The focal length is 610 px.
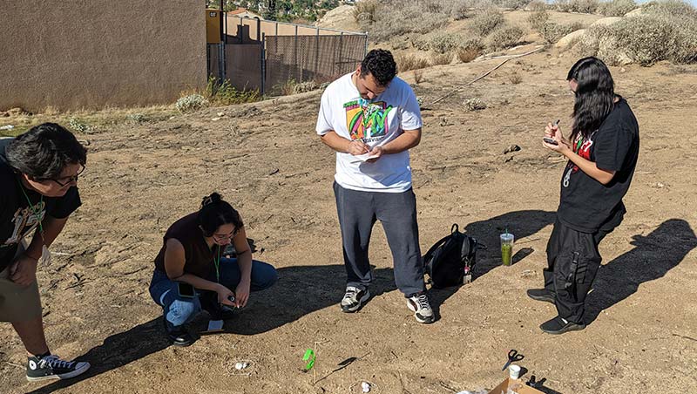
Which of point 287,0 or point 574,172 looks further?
point 287,0

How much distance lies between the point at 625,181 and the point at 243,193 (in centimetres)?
473

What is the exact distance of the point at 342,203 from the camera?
166 inches

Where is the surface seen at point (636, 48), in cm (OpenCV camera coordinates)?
(627, -323, 1334)

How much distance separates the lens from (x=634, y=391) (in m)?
3.51

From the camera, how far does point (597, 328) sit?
411 centimetres

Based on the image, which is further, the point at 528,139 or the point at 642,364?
the point at 528,139

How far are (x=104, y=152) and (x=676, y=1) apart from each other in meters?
22.6

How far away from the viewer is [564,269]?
3891 millimetres

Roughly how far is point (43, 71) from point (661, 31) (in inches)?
541

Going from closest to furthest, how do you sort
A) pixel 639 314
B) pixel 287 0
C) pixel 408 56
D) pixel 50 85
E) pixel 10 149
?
pixel 10 149 < pixel 639 314 < pixel 50 85 < pixel 408 56 < pixel 287 0

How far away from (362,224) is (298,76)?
13994mm

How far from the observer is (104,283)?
491 centimetres

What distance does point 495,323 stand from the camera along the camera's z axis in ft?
14.0

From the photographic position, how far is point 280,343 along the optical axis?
4.04 m

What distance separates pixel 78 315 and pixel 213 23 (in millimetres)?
14063

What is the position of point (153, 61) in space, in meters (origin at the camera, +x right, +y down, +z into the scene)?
(-4.95, -3.44, 15.57)

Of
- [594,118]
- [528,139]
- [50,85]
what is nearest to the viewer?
[594,118]

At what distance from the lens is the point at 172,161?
28.9ft

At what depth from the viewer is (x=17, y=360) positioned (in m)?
3.77

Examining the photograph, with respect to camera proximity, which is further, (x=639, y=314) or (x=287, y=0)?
(x=287, y=0)

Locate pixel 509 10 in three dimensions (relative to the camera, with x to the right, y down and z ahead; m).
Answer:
(7.62, -8.85, 29.02)

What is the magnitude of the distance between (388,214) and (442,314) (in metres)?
0.88
